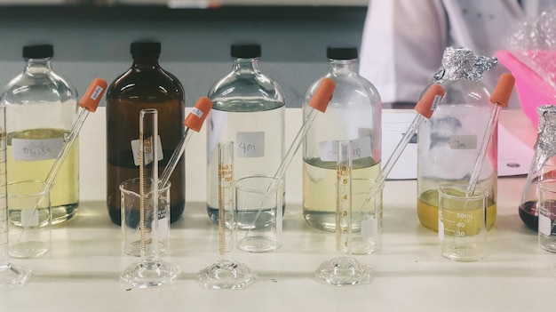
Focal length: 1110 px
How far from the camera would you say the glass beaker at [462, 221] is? 37.1 inches
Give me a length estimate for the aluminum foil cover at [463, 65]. 2.3 inches
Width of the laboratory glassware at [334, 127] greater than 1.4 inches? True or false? True
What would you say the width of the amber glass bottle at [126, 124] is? 2.6 inches
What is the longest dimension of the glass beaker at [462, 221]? 2.6 inches
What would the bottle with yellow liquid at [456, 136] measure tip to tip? 6.5 inches
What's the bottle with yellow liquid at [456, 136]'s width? 2.8 inches
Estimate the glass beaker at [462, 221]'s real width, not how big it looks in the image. 1.5 inches
